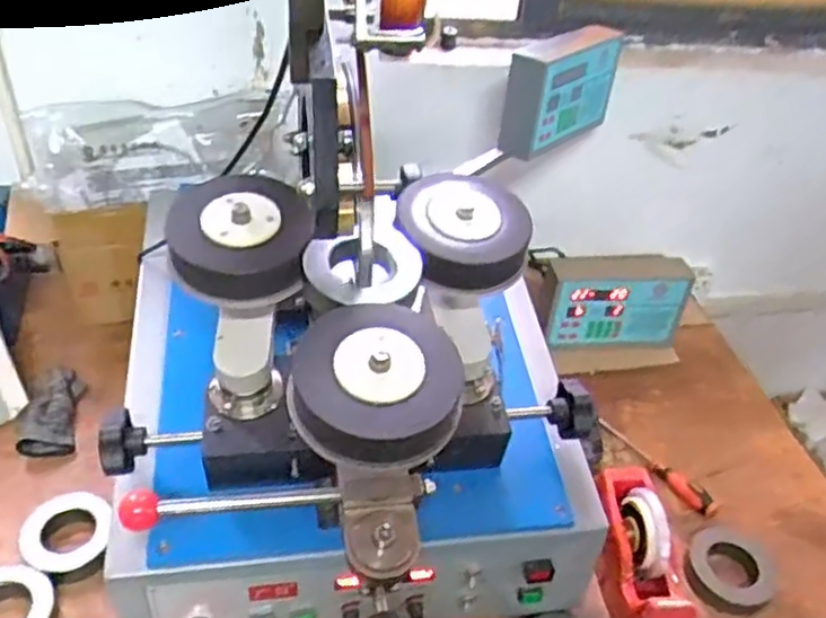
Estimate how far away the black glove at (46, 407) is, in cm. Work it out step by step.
Endpoints: (55, 368), (55, 457)
True size ≈ 12.2 cm
Size in pixels = 457 - 368 = 89 px
Focal length ≈ 730 px
Depth = focal length * true size / size in pixels = 730 * 12.2 / 89 = 100.1 cm
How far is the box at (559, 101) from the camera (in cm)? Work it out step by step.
Endpoints: (498, 148), (619, 32)
True size ≈ 25.3 cm
Size in pixels = sqrt((619 - 498)^2 + (148 - 32)^2) = 168 px
Depth = focal length * true size / size in pixels = 730 * 25.3 / 168 = 109.9 cm
